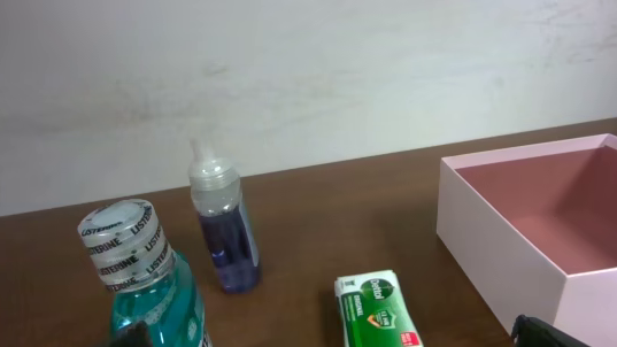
Q1. In 'from the camera, the green packet located at 384,346 is on the ___ of the teal mouthwash bottle located at 144,270', which option is correct, right or left? Answer in JSON.
A1. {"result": "right"}

Q2. With two side-by-side cameras at this spot, which would have the bigger pixel offset between views: the teal mouthwash bottle located at 144,270 or the green packet located at 384,346? Answer in JSON.
A2. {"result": "the teal mouthwash bottle"}

Q3. In a top-to-bottom list of what's in the photo, would the teal mouthwash bottle located at 144,270 be placed after the green packet located at 384,346? Answer in JSON.
A3. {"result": "no"}

Q4. When a scanner sweeps this picture from top to bottom, does it reach the teal mouthwash bottle located at 144,270 earlier than the green packet located at 384,346? Answer in JSON.
A4. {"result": "yes"}

Q5. Tapping the green packet located at 384,346 on its right side as the camera sees it: will that move the green packet located at 384,346 away from the teal mouthwash bottle located at 144,270? Answer in JSON.
A5. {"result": "no"}

Q6. If a flash went off at the camera, which object would its light reach last, the teal mouthwash bottle located at 144,270 or the green packet located at 384,346? Answer in JSON.
A6. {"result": "the green packet"}

